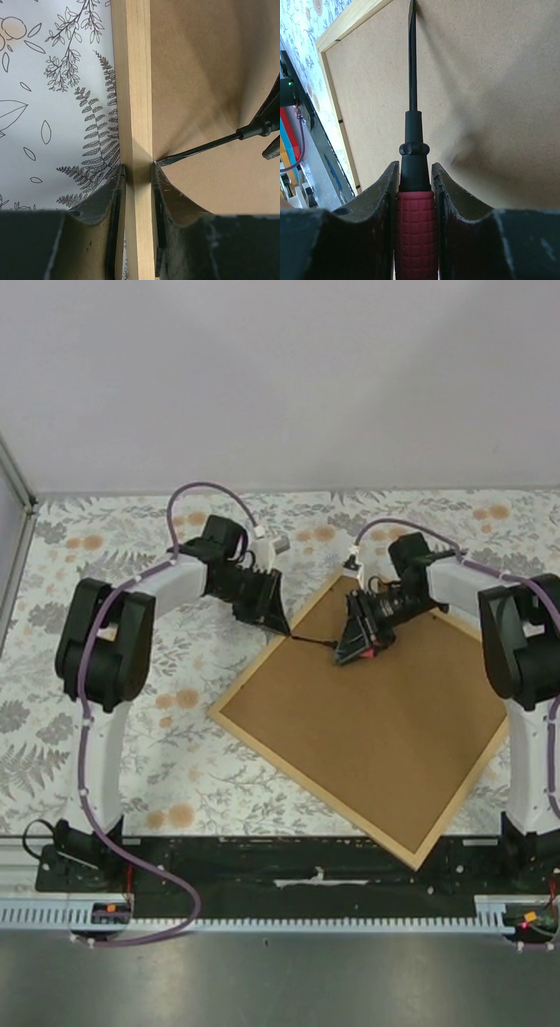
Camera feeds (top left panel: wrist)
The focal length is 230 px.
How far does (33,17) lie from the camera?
0.104 meters

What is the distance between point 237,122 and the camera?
209 mm

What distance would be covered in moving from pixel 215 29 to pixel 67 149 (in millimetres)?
134

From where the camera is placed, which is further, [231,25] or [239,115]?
[239,115]

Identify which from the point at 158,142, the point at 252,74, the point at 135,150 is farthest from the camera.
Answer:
the point at 252,74

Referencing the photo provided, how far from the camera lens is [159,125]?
0.511 feet

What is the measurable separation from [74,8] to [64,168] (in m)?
0.084

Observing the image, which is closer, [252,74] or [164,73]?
[164,73]

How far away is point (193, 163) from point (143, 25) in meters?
0.113

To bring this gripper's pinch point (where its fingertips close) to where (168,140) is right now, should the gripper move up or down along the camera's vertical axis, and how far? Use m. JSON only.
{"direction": "up", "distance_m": 0.019}

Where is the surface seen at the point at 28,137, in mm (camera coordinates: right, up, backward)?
(-56, 1, -115)

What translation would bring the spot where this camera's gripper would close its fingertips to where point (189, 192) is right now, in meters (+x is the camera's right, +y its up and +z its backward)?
(0.044, -0.025, -0.046)

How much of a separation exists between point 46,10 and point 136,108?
6.5cm

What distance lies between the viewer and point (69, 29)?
114 millimetres

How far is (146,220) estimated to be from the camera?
0.158 metres

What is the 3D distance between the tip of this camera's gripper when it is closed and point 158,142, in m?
0.025

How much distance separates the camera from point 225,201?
232 millimetres

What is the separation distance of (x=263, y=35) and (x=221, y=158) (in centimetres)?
11.6

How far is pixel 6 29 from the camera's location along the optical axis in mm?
99

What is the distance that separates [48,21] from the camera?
0.108 m

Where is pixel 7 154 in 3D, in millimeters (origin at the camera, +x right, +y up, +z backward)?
(-64, -7, -111)

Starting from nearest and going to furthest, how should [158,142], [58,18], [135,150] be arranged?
[58,18] → [135,150] → [158,142]

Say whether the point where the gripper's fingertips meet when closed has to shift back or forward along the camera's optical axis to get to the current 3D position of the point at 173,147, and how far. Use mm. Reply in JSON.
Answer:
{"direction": "forward", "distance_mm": 20}

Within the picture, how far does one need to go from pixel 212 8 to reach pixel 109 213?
15.5 cm

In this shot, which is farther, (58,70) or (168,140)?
(168,140)

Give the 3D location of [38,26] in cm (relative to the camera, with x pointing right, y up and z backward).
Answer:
(-4.7, 5.3, -10.6)

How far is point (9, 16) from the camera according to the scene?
0.098 meters
